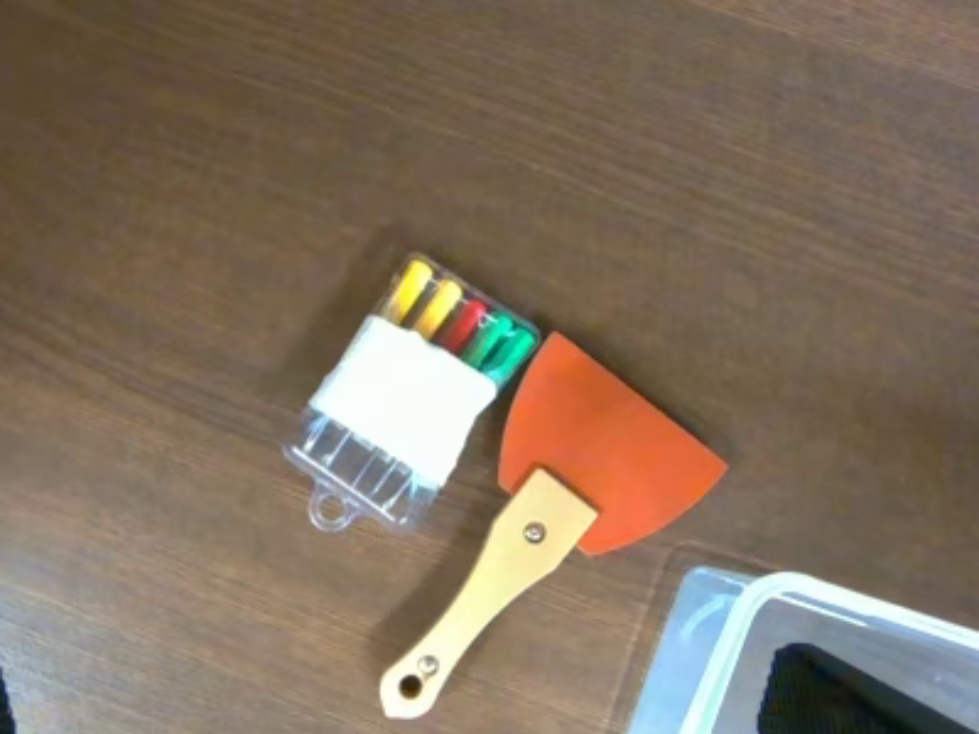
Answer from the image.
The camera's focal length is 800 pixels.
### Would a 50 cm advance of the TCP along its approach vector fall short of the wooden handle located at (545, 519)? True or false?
false

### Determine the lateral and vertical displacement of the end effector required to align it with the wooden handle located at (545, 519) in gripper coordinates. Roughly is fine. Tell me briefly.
You'd move 7 cm to the right and 13 cm down.

